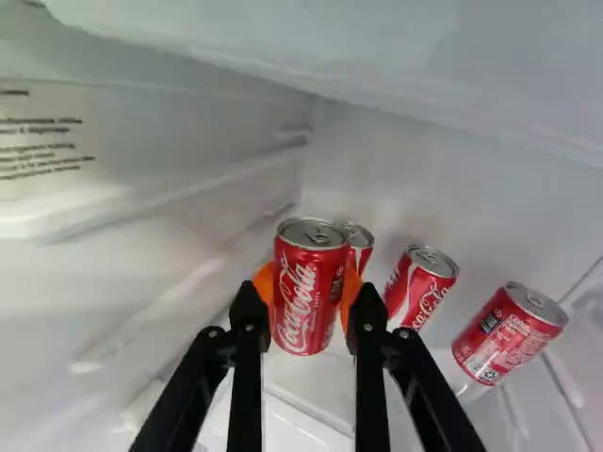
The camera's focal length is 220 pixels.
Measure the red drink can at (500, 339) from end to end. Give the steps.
Real size ≈ 10.9 cm
Edge pixels: (466, 373), (544, 296)
Size in the image = √((544 - 466)² + (373 - 296)²) = 110 px
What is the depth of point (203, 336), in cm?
11.9
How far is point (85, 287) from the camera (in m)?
0.10
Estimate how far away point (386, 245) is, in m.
0.32
